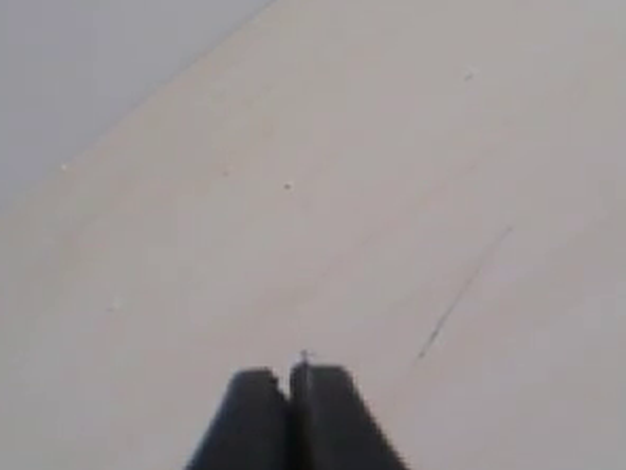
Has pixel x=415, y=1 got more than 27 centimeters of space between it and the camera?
yes
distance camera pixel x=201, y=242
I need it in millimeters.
527 millimeters
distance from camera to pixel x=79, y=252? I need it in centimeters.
60.3 centimeters
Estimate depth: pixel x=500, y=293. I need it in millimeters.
380 millimeters
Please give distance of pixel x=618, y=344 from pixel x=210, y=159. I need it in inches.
11.8 inches
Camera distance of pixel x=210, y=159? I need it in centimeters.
58.1 centimeters
